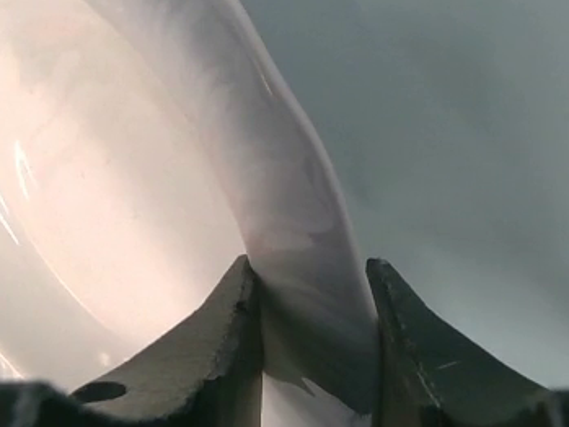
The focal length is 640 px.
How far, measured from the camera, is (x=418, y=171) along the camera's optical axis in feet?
0.488

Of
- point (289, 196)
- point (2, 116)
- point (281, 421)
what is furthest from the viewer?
point (2, 116)

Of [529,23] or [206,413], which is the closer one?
[206,413]

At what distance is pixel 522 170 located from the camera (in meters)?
0.135

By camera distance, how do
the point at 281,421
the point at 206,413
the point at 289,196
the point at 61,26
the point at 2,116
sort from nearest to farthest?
1. the point at 206,413
2. the point at 289,196
3. the point at 281,421
4. the point at 61,26
5. the point at 2,116

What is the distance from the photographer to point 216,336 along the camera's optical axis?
0.095 meters

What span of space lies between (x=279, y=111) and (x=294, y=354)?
49 mm

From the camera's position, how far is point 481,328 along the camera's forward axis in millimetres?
161

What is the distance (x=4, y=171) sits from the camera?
19.9cm

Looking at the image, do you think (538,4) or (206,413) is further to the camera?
(538,4)

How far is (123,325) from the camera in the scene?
206 millimetres

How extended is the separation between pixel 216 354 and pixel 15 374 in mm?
156

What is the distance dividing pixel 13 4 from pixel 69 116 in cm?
3.2

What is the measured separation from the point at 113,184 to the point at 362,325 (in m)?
0.095

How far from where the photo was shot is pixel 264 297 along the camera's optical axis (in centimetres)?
12.3

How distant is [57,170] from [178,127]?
0.165 ft

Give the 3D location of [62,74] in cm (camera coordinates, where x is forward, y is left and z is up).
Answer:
(17.0, 5.8, 3.7)

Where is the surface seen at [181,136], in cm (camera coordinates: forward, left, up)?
(16.2, 2.6, 2.0)

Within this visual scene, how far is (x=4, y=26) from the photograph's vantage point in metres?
0.169

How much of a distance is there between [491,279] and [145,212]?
9.5cm

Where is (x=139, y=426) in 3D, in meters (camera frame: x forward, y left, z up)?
(0.045, 0.010, -0.015)

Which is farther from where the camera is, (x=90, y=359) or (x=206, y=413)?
(x=90, y=359)

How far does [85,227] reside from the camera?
0.196 metres
